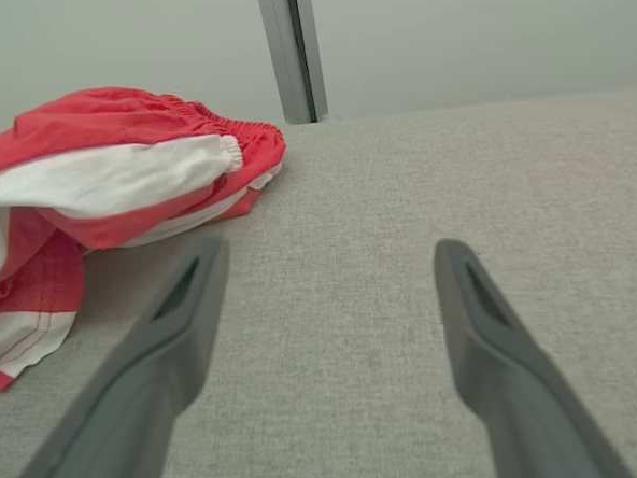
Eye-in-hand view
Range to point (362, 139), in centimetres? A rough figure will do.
39 cm
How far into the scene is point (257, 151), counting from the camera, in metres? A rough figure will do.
0.34 m
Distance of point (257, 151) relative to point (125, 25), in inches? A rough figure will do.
18 in
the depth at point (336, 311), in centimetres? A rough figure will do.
24 cm
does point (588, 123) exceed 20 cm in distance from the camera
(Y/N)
Y
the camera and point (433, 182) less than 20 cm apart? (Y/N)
N
